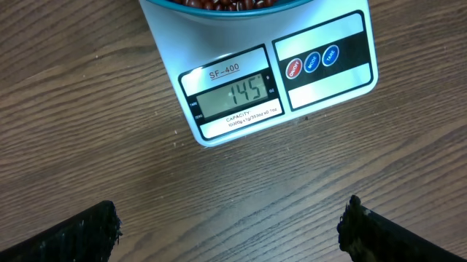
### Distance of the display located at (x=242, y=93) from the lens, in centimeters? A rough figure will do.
About 18 cm.

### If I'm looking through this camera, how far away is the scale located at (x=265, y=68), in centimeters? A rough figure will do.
About 18 cm.

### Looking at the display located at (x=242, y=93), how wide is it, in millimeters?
About 18 mm.

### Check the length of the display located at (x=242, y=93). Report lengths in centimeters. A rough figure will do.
About 5 cm.

